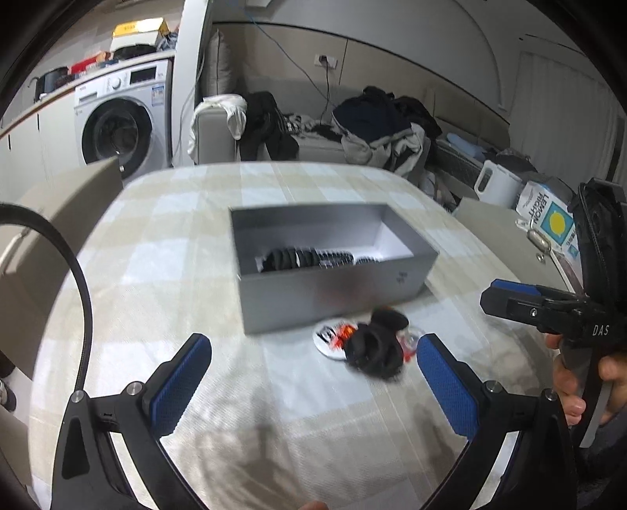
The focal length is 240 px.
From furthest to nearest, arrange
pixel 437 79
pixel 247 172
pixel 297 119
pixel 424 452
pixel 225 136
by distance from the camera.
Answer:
pixel 437 79 > pixel 297 119 > pixel 225 136 > pixel 247 172 > pixel 424 452

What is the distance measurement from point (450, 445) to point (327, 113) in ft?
5.484

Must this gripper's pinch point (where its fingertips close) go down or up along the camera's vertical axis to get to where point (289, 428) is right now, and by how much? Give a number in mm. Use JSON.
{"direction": "down", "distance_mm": 71}

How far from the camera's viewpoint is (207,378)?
0.150m

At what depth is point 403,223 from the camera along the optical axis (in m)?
0.250

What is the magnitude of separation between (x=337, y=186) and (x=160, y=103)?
1088mm

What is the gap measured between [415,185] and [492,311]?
156.9 centimetres

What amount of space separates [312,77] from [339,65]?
0.816ft

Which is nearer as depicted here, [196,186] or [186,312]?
[186,312]

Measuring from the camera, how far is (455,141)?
1.713m

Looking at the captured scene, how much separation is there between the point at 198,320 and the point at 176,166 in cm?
128.2

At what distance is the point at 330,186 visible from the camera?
1.476ft

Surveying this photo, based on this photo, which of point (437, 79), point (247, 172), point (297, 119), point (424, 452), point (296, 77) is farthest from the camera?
point (437, 79)

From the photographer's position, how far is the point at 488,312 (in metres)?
0.122

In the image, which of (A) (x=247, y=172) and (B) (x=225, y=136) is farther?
(B) (x=225, y=136)

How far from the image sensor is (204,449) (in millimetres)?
110

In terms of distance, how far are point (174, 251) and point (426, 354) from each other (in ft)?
0.875

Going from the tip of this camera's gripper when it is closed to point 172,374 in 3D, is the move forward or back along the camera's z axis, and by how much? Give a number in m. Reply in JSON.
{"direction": "back", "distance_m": 0.059}

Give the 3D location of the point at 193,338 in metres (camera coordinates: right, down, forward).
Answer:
(-0.054, 0.032, 0.097)

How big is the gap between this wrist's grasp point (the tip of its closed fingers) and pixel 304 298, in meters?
0.049

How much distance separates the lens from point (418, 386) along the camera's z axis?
0.551 feet

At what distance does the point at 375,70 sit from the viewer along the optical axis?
4.702 ft

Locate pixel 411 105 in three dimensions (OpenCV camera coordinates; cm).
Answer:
(61.8, -102.2, 117.9)

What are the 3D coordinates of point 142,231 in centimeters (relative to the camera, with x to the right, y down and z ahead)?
(-23.4, -5.0, 26.7)

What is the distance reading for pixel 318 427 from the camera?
137mm

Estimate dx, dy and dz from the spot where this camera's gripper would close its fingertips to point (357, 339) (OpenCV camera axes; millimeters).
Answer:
(31, 15, 32)

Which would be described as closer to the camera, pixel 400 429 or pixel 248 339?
pixel 400 429
